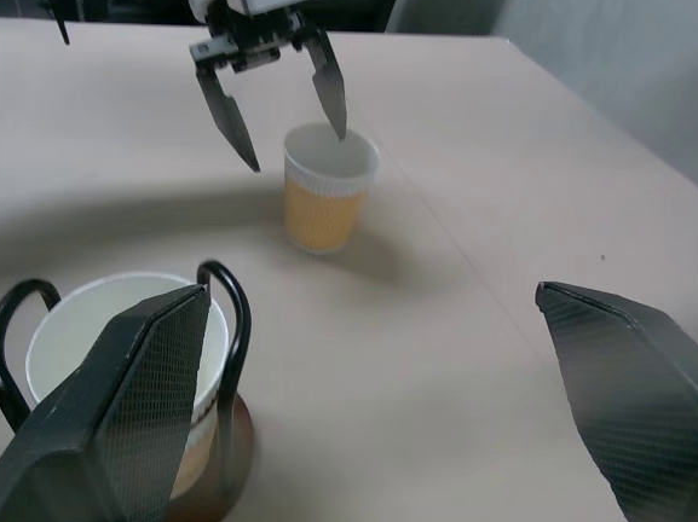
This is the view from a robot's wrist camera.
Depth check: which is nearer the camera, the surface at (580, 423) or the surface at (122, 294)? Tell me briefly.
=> Going with the surface at (580, 423).
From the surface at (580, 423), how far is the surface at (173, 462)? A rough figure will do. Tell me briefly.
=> Just about 7 centimeters.
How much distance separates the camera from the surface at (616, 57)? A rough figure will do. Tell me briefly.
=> The surface at (616, 57) sits about 83 centimeters away.
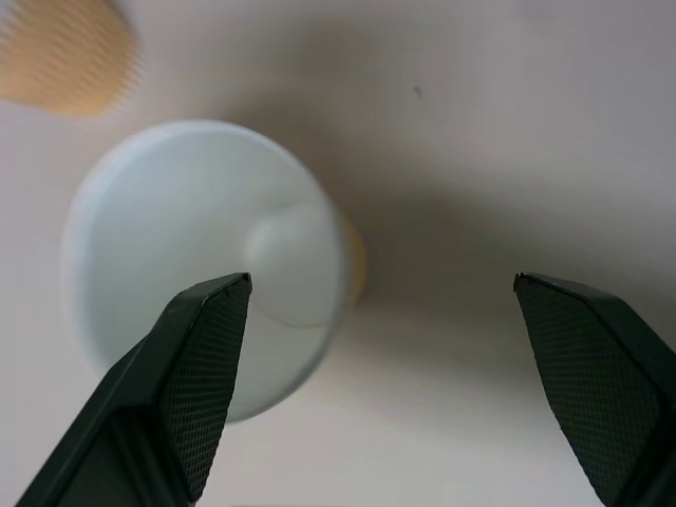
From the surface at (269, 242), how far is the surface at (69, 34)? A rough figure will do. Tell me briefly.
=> Just about 11 centimeters.
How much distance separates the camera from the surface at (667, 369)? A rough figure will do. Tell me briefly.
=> The surface at (667, 369) sits about 6 centimeters away.
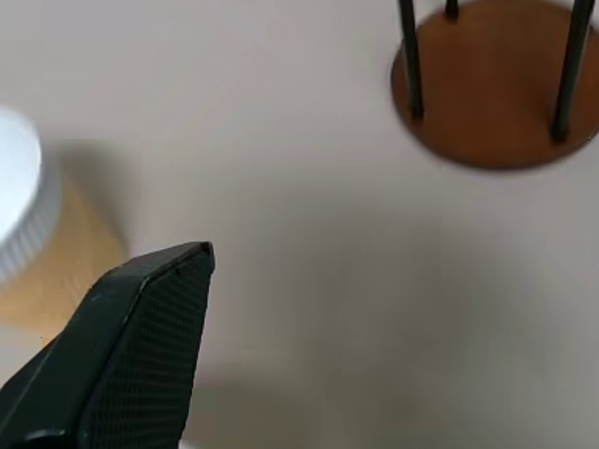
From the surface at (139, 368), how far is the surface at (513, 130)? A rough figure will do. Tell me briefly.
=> Just about 23 centimeters.
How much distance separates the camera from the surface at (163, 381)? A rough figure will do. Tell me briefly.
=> The surface at (163, 381) sits about 8 centimeters away.
